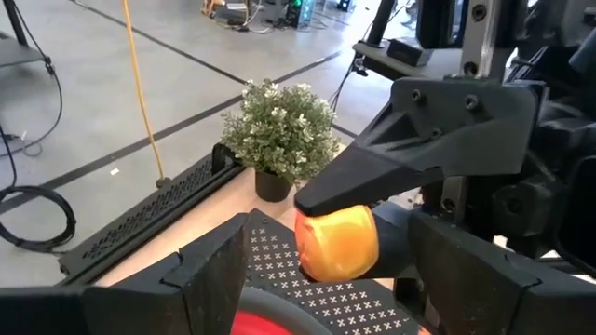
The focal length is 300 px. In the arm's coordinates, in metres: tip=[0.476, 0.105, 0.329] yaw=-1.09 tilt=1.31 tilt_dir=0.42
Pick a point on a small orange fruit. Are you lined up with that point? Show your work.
Small orange fruit: pixel (337, 243)
Where the gripper would land, going straight down: (328, 223)
Offset right in the picture ≈ -0.001 m
Offset up in the picture ≈ -0.015 m
Picture right, in the arm's axes = (cos(yaw), sin(yaw)) = (cos(-1.09), sin(-1.09)) = (0.462, -0.887)
Picture up, in the arm's axes = (-sin(yaw), cos(yaw)) = (0.887, 0.462)
Move = offset right × picture right + offset up × picture up = -0.001 × (0.462, -0.887) + (-0.015) × (0.887, 0.462) = (-0.014, -0.006) m
Target = tip + move = (0.476, 0.105) + (-0.014, -0.006) = (0.462, 0.099) m
Distance to move = √((-0.014)² + (-0.006)²) = 0.015 m
Lined up (within 0.02 m)? 0.015 < 0.02, so yes
